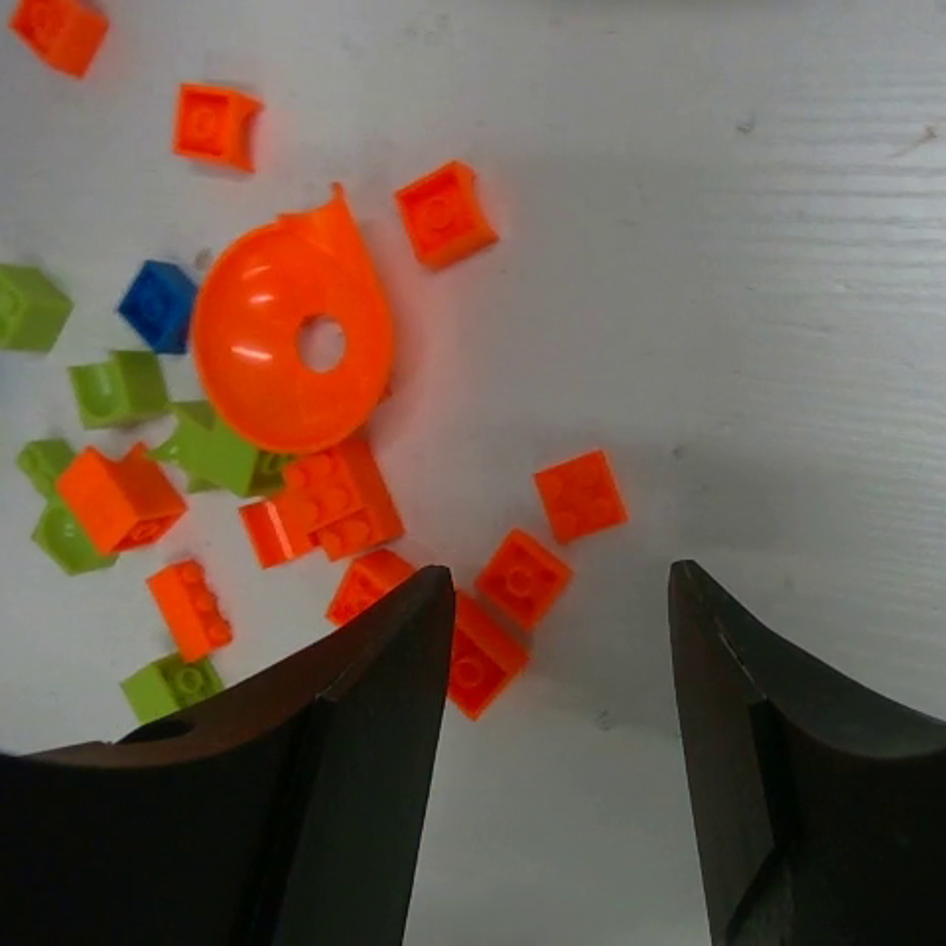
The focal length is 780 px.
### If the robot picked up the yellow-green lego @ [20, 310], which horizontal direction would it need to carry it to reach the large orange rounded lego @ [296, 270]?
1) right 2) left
1)

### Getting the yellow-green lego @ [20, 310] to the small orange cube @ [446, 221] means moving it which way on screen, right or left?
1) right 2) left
1)

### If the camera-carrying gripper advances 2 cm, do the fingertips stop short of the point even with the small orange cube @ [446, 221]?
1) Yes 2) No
1)

